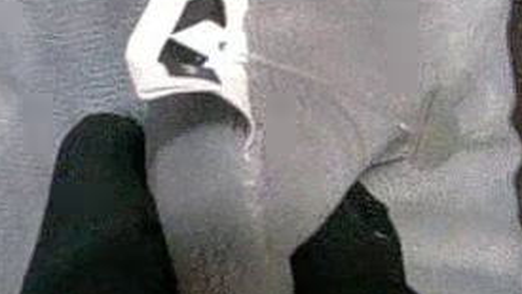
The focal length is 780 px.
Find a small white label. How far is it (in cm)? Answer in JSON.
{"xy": [188, 38], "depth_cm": 8.5}
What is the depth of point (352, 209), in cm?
7.2
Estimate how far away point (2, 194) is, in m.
0.102
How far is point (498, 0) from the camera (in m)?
0.110
